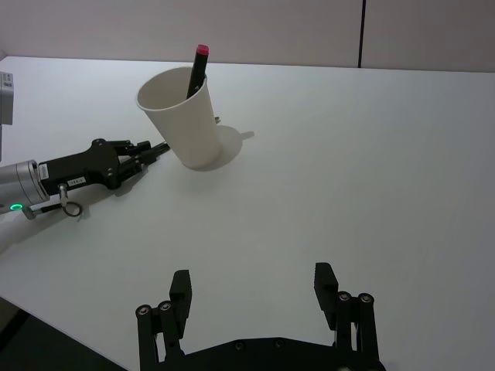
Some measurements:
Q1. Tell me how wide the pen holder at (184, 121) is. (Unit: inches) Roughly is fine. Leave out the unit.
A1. 3

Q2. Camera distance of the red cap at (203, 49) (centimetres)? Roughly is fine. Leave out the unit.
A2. 34

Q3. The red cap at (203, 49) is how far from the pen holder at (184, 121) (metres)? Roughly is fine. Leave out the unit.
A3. 0.08

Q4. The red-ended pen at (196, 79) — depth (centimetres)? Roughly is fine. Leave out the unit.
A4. 36

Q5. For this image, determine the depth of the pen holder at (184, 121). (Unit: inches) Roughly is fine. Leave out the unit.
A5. 14

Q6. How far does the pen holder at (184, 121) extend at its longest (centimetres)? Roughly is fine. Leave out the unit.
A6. 13

